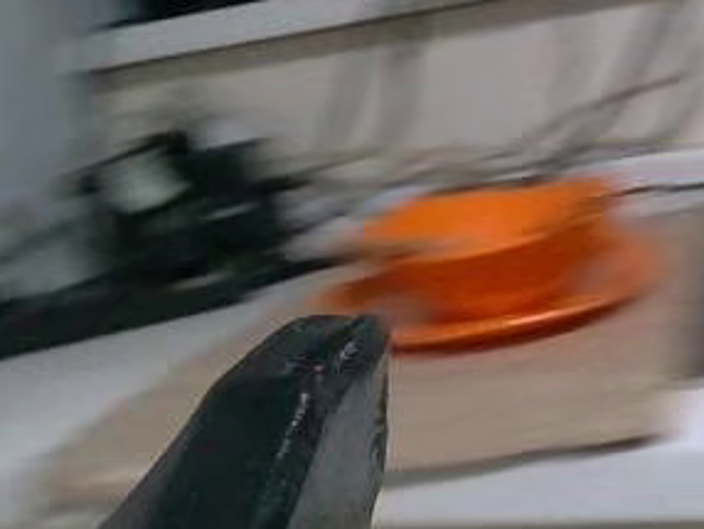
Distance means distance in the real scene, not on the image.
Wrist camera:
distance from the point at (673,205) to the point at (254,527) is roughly 32 inches
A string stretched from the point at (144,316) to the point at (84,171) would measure 8 inches.
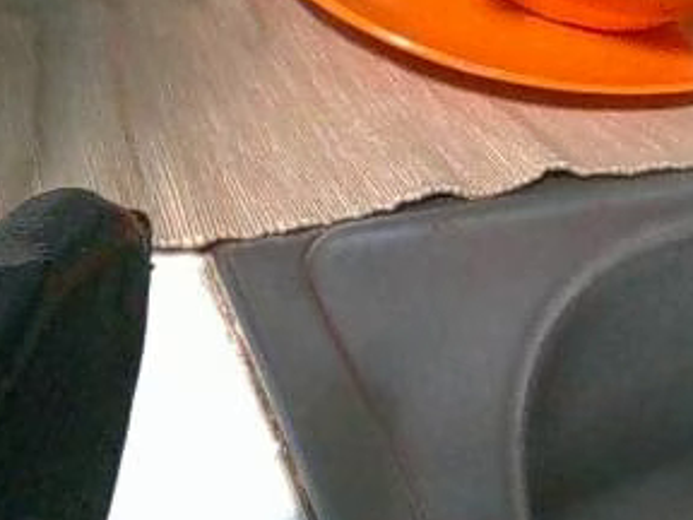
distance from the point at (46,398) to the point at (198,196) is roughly 7 inches
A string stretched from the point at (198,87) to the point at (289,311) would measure 4 inches.
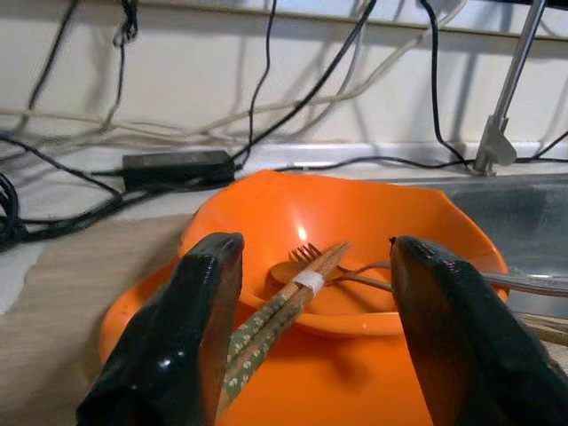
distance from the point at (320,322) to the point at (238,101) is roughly 15 inches
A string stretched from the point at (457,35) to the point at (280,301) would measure 21 inches.
